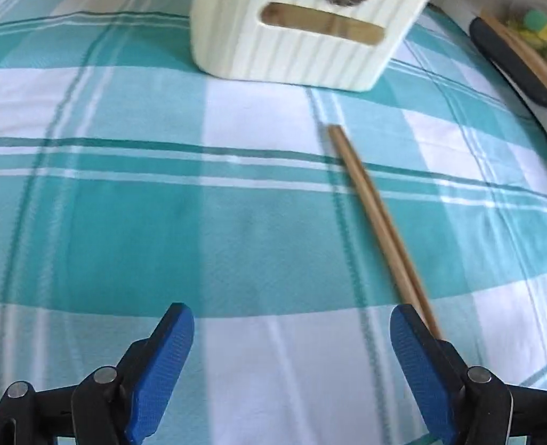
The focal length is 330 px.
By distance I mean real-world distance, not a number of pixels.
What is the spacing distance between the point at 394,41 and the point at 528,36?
77.1cm

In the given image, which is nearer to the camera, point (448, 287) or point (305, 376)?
point (305, 376)

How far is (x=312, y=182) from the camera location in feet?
0.639

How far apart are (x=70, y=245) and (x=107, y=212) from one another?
0.083ft

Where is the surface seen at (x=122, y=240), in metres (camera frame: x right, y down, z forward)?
(-0.072, 0.008, 0.145)

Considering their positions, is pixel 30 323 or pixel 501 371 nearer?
pixel 30 323

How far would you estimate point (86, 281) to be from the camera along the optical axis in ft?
0.427

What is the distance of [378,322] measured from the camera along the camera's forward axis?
0.523ft

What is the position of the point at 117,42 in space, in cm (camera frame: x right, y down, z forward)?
(-12.8, -14.4, 21.6)

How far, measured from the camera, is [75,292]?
0.413ft

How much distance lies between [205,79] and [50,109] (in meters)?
0.112

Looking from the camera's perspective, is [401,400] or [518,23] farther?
[518,23]

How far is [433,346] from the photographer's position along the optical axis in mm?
81

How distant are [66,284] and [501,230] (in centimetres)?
30.8

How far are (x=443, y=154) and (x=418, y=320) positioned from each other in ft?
0.700

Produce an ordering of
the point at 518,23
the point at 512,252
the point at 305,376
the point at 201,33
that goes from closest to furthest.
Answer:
the point at 305,376 < the point at 201,33 < the point at 512,252 < the point at 518,23

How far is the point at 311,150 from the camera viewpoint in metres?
0.208

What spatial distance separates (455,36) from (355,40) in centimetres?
47.5

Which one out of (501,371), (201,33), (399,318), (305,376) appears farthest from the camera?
(201,33)

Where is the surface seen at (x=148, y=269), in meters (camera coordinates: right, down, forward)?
(-0.057, 0.021, 0.142)

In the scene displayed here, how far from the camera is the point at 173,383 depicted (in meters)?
0.090

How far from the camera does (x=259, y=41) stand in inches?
7.82
